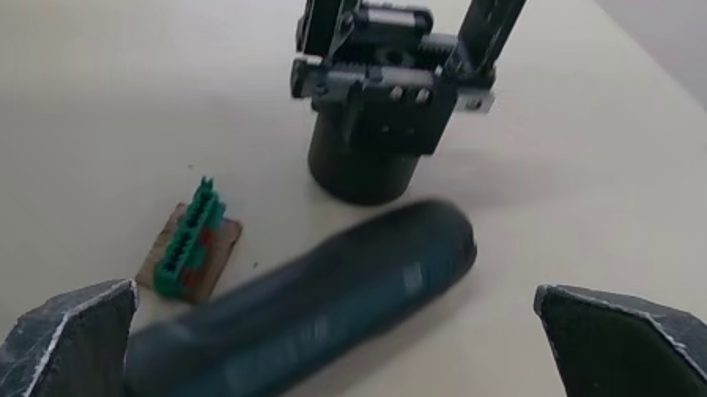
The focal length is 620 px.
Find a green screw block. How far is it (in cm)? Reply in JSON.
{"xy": [186, 252], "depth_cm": 21.1}
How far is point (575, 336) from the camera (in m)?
0.09
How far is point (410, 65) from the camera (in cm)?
22.6
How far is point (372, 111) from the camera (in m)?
0.22
